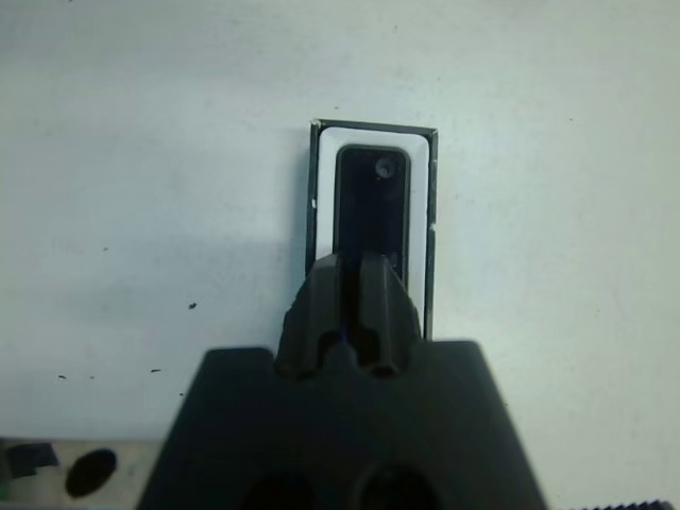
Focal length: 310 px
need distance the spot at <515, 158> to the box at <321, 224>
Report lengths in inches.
4.0 inches.
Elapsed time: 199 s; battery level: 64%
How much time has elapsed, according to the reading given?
The elapsed time is 199 s.
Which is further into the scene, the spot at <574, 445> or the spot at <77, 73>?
The spot at <574, 445>.
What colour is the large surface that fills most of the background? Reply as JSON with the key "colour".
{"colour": "white"}
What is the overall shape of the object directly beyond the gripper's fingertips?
An upright rectangle
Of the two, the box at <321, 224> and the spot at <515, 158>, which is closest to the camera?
The box at <321, 224>.
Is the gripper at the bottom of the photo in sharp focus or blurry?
The gripper at the bottom looks blurry.
